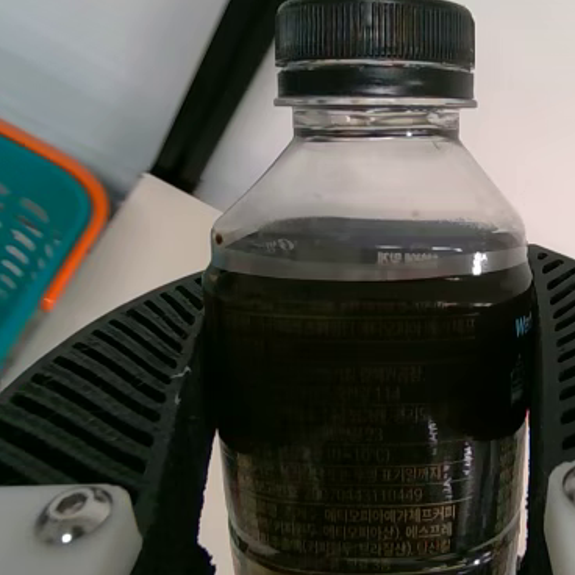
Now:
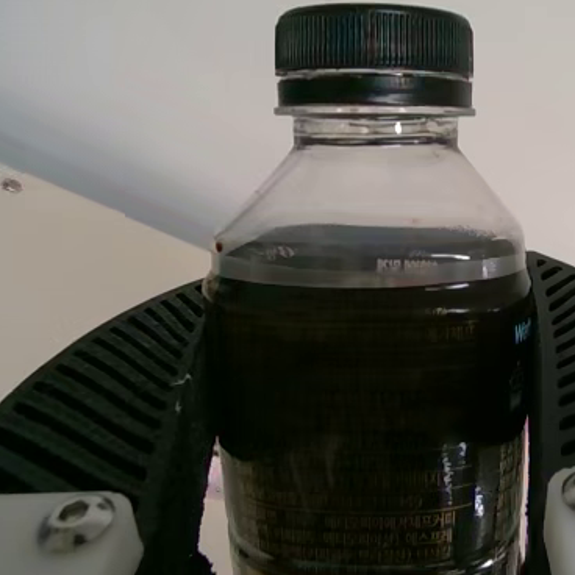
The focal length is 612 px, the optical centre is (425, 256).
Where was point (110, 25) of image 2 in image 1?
hidden
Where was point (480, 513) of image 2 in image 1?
moved
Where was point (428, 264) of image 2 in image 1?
moved
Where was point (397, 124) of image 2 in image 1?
moved
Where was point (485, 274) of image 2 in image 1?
moved
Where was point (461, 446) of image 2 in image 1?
moved
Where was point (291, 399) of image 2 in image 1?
on the gripper
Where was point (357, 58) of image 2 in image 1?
moved
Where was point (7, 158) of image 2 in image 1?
hidden
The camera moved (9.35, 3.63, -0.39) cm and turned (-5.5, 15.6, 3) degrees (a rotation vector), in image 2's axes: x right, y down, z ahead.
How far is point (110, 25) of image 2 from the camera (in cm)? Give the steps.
Match in image 1: hidden, so can't triangulate
Depth by eye ≈ 48.3 cm
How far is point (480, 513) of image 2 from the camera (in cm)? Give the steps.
Match in image 1: it moved, so can't triangulate
Depth by eye ≈ 10.3 cm
